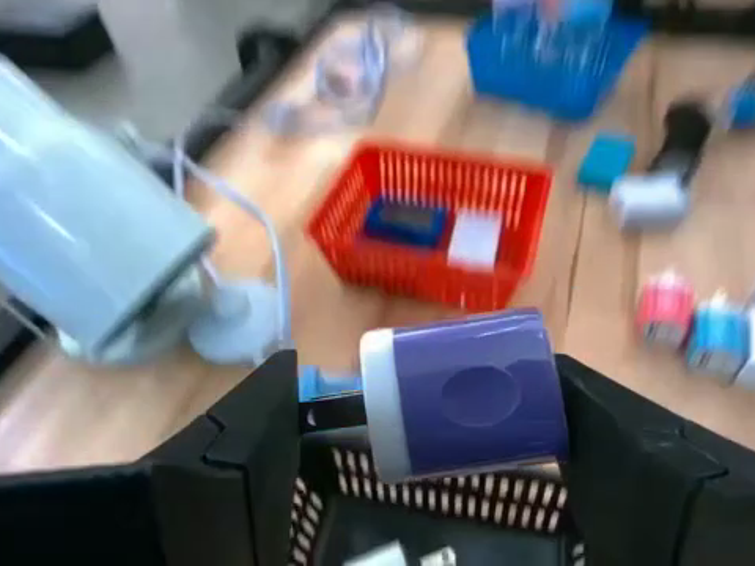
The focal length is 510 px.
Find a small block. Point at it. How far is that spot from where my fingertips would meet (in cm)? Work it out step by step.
Where the fingertips would meet: at (443, 377), depth ≈ 11.0 cm
Small block: at (606, 162), depth ≈ 43.4 cm
Ahead = object depth − fingertip depth = 43.4 − 11.0 = 32.4 cm
Right of the fingertips ≈ 16.9 cm
Down from the fingertips ≈ -12.6 cm
Straight-line distance = √(ahead² + right² + down²) = √(32.4² + 16.9² + (-12.6)²) = 38.7 cm
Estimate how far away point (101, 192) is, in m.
0.27
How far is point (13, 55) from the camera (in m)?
2.52
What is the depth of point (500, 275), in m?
0.31
